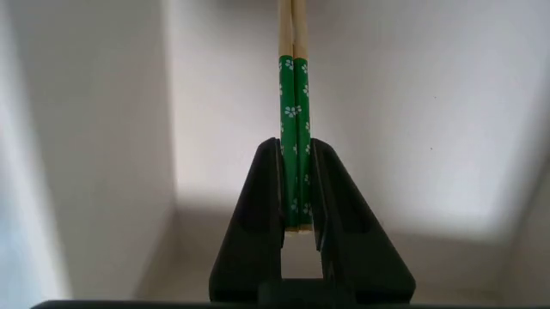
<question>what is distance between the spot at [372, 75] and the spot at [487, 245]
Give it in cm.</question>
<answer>20.7 cm</answer>
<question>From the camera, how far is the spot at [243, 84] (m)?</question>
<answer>0.250 m</answer>
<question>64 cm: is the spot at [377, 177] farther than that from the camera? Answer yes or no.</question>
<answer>no</answer>
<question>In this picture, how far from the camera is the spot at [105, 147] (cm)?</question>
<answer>17.2 cm</answer>
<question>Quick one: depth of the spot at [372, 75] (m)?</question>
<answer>0.238 m</answer>
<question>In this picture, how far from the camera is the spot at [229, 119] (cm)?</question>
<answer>26.2 cm</answer>
